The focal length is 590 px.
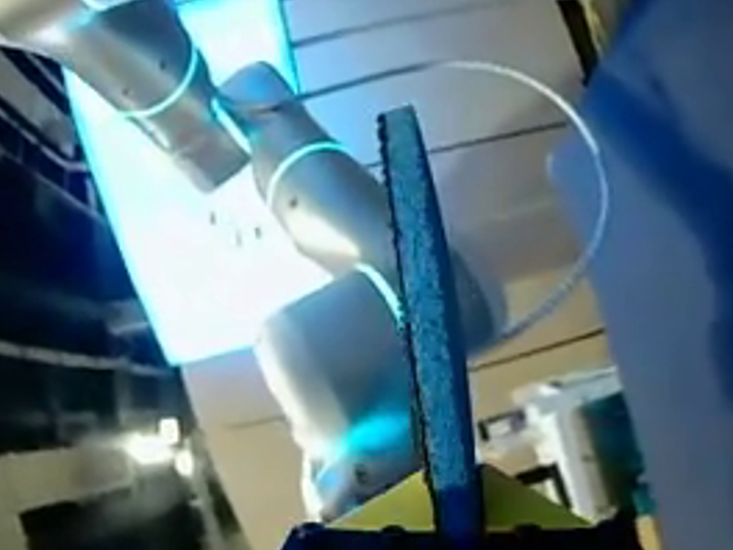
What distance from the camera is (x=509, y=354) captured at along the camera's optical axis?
208.1cm

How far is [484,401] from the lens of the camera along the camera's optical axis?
2085 mm

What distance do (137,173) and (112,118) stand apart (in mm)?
172

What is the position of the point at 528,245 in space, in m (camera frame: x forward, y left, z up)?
(2.060, -0.583, 0.103)

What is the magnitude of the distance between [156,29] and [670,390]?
0.714m

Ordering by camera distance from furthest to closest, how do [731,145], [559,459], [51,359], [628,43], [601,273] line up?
1. [51,359]
2. [559,459]
3. [601,273]
4. [628,43]
5. [731,145]

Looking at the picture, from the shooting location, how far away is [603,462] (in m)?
1.649

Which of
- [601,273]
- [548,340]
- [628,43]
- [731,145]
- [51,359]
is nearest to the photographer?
[731,145]

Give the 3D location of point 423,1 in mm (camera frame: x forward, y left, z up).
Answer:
(2229, -205, 1122)

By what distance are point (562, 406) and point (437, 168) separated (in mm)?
1007

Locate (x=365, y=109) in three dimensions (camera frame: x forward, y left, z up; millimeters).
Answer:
(2173, 15, 623)

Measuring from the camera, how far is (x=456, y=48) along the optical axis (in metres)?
2.212

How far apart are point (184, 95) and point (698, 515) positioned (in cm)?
79.0

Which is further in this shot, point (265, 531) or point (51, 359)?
point (51, 359)

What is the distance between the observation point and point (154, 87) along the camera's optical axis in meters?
0.468

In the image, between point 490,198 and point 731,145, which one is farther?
point 490,198

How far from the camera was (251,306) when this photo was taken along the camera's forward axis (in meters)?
1.792

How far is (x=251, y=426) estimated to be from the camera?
2143 millimetres

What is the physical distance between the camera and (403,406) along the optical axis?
397 mm

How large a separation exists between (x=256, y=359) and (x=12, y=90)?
481.1cm

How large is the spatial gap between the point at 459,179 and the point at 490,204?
148 millimetres

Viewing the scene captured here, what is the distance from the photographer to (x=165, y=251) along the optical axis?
165.9 cm
